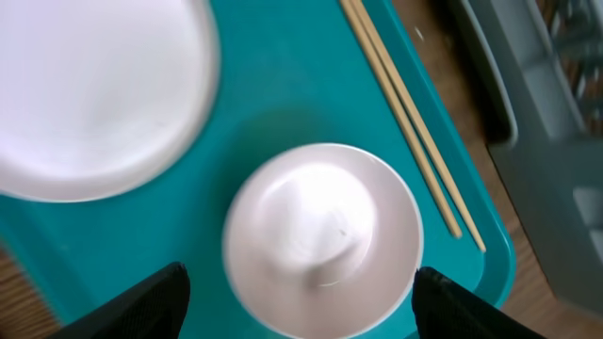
How far in front of the end effector tip, along its axis, is the white plate at x=323, y=234? Round it. Reply in plain English.
Looking down the gripper's axis, the fingertips are behind the white plate at x=323, y=234 by 10 centimeters.

How far in front of the end effector tip, along its axis, is the teal tray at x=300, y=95? Round it. Reply in plain English.
Looking down the gripper's axis, the fingertips are behind the teal tray by 15 centimeters.

How far should the fingers shift up or down, in the wrist frame, to be in line with the teal tray? Round it. Reply in plain English.
In the gripper's frame, the teal tray sits relative to its pointing line, up or down, at 2 centimeters up.

